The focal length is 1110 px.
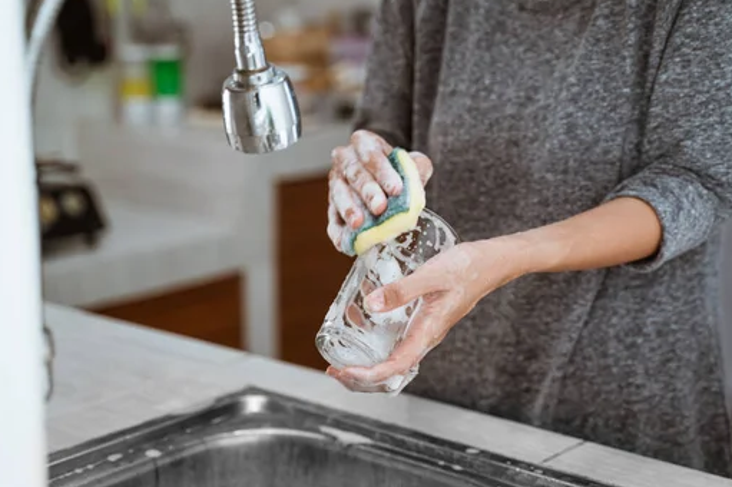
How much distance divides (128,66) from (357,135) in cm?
239

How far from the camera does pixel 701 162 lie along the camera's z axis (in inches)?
42.4

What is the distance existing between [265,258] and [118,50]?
83 cm

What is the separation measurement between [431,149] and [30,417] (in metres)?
0.91

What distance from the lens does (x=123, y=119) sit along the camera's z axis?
3.20 meters

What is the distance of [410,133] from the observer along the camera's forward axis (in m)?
1.41

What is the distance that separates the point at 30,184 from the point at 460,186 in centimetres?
89

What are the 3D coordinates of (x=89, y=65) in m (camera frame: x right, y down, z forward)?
(-0.79, -0.51, 3.18)

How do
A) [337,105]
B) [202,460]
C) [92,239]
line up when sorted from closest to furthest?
[202,460] → [92,239] → [337,105]

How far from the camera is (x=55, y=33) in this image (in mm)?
3088

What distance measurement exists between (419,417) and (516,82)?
40 centimetres

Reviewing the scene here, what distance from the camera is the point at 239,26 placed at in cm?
81

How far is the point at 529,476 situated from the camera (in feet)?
3.27

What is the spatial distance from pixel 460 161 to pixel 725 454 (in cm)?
46

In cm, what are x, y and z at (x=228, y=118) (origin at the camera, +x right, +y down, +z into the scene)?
(-10, -10, 85)

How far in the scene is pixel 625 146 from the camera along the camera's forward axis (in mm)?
1185

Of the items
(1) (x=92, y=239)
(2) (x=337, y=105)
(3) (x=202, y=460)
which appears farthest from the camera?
(2) (x=337, y=105)

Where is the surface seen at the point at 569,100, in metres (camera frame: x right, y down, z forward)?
(0.22, -0.15, 1.21)

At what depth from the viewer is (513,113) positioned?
49.6 inches

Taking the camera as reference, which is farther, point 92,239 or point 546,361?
point 92,239

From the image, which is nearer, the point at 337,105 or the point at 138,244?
the point at 138,244

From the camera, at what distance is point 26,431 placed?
0.45 meters

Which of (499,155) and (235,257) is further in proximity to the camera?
(235,257)
